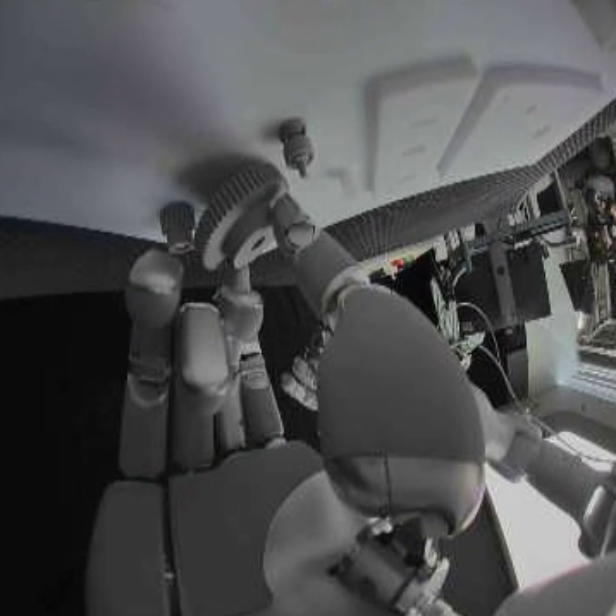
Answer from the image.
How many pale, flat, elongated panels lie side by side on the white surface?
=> Two.
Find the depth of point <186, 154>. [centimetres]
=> 8.7
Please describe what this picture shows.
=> A grey robotic hand with jointed fingers holds a toothed, wheel-like part beside a pale surface, with cables and equipment visible in the background.
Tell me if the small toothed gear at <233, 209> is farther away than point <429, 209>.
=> no
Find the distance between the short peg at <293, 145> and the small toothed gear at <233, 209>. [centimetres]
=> 3.8
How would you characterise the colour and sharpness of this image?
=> Muted, nearly greyscale and somewhat blurry.
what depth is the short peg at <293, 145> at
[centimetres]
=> 9.3
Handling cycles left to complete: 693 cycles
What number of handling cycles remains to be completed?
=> 693 cycles
